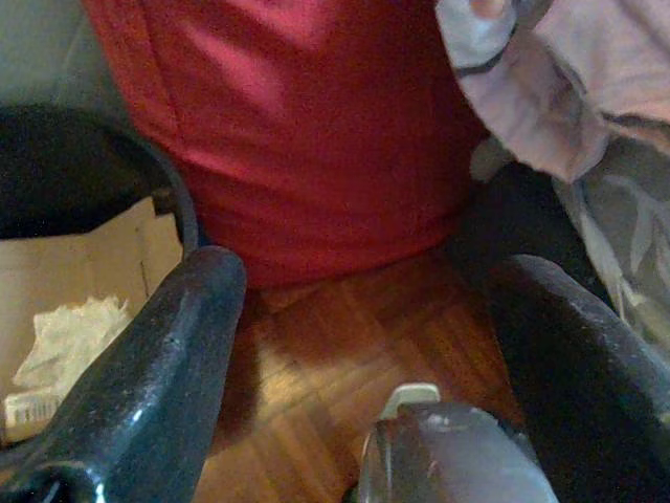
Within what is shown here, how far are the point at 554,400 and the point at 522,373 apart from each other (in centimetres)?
1.2

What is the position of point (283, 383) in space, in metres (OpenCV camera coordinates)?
(-0.066, 0.169, 0.553)

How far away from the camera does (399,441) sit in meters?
0.24

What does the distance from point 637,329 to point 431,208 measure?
0.27 m

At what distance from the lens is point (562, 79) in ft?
1.00

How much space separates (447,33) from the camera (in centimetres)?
29.4

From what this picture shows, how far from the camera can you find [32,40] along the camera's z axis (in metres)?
0.35

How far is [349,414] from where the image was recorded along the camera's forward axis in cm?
54.4

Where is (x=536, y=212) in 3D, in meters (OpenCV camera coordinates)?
(0.212, -0.043, 0.434)

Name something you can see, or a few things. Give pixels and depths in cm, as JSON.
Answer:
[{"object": "wooden parquet floor", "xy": [347, 347], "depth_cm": 58.1}]

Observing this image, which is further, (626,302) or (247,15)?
(626,302)

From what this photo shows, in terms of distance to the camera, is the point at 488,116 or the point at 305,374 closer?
the point at 488,116

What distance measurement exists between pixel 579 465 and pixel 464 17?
297 millimetres

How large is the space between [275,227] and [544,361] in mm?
410

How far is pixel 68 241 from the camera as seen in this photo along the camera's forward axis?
47.1 centimetres

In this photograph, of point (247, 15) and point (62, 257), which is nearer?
point (247, 15)

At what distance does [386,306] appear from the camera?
61.0cm

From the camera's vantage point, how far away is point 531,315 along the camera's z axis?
3.22 inches
